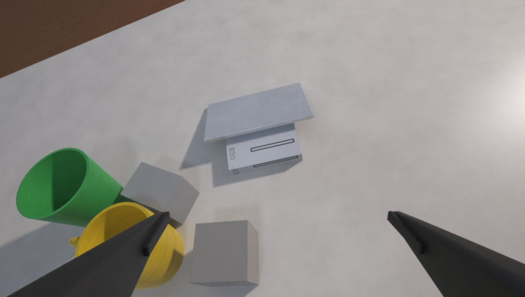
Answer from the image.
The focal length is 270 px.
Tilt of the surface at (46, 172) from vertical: 7 degrees
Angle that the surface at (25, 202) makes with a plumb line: 7 degrees
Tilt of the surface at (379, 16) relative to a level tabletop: 0 degrees
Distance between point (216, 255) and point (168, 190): 10.7 cm
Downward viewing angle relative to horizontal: 58 degrees
